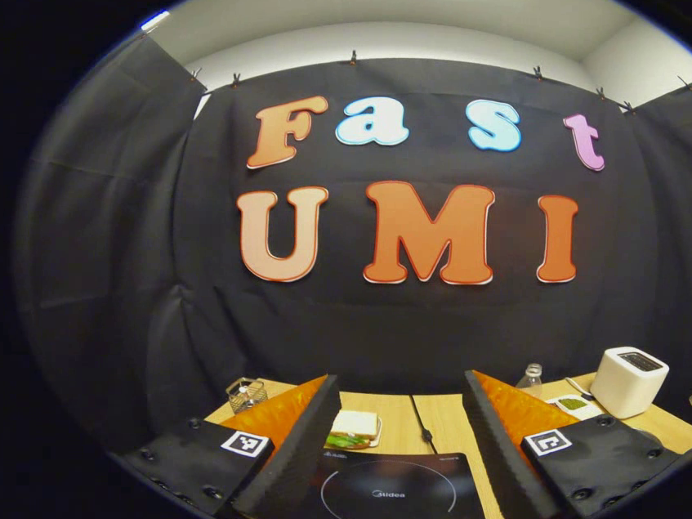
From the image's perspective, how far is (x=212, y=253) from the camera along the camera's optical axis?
0.77 metres

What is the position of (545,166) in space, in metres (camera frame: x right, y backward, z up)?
(0.589, -0.576, 0.332)

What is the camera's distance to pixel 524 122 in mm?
573

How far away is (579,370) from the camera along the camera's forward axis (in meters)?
0.59

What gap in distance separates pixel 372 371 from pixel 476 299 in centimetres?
39.1

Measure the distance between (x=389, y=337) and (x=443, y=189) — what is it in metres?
0.49

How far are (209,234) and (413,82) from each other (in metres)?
0.83

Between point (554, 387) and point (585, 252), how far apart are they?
19.99 inches

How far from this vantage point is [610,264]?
55.3 cm

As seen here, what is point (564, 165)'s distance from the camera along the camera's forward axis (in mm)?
563

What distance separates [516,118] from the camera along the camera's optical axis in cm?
57.5

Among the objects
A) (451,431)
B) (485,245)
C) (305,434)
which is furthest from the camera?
(485,245)

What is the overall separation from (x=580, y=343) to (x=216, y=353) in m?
1.27

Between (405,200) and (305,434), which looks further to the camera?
(405,200)

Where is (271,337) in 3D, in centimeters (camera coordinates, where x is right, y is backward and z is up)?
(-24.0, -76.7, -27.1)

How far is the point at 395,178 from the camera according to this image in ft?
2.16

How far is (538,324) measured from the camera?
616mm

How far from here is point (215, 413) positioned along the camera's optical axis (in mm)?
487

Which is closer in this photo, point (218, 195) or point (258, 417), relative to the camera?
point (258, 417)

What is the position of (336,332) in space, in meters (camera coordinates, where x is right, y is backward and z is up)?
(-0.033, -0.726, -0.236)

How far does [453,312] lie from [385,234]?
1.016 ft

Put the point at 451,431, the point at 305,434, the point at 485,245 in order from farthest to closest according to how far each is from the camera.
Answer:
the point at 485,245, the point at 451,431, the point at 305,434

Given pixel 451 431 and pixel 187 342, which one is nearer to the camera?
pixel 451 431
